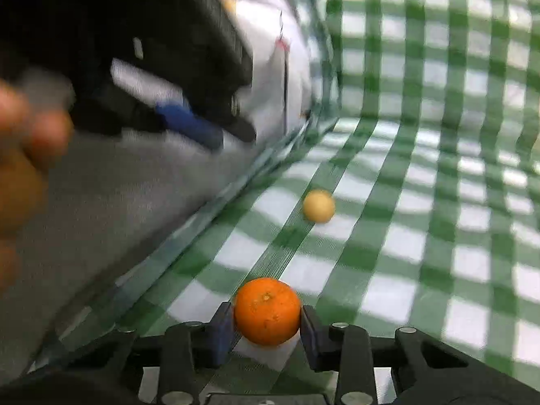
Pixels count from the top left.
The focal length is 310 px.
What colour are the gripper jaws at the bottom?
Black
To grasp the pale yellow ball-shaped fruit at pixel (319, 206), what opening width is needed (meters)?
0.028 metres
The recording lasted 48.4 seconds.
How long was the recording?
48.4 seconds
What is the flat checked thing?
It is a checked cloth.
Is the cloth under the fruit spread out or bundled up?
The cloth is spread out.
